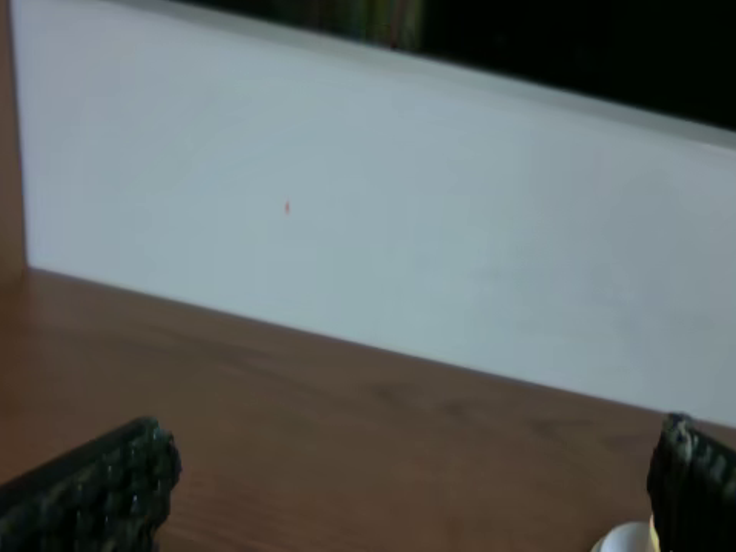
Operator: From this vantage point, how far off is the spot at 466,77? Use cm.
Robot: 56.7
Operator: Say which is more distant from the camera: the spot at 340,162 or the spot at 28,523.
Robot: spot at 340,162
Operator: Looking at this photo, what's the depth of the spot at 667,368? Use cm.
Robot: 64.0
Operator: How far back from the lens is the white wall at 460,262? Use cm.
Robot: 63.9
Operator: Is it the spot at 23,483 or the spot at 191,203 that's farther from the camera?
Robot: spot at 191,203
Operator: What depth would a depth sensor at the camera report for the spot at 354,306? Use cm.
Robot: 68.1
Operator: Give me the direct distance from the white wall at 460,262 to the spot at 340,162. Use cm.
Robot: 19.6
